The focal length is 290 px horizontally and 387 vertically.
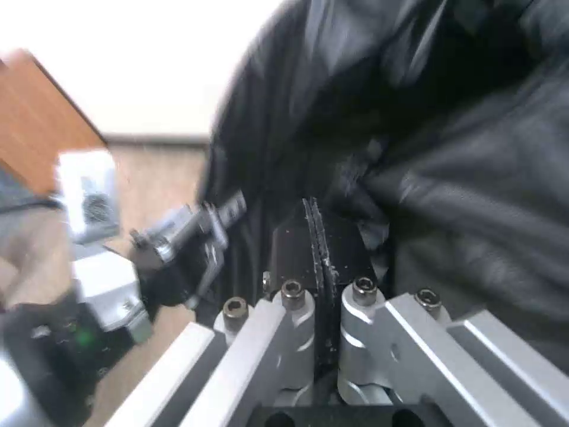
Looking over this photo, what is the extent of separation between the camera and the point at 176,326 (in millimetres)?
729

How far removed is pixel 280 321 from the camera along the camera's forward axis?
0.259 ft
